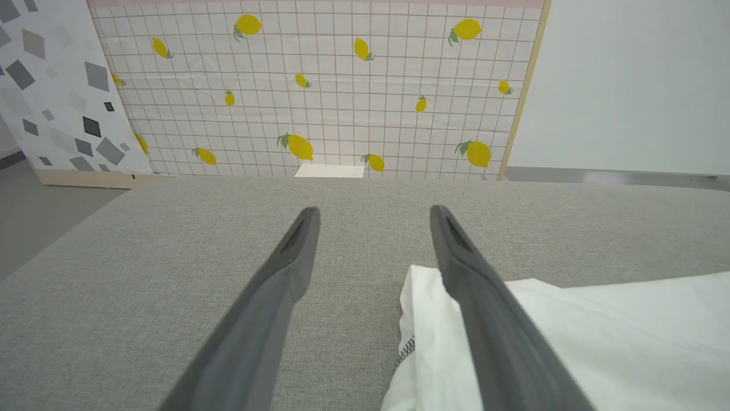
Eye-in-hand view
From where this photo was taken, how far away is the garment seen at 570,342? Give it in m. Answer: 0.197 m
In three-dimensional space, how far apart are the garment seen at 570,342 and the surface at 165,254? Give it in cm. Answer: 36.8 cm
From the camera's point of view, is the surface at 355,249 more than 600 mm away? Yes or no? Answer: no
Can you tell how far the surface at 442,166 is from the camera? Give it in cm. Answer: 91.8 cm
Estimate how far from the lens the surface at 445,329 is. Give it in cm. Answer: 19.8 cm
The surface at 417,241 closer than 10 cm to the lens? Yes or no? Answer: no
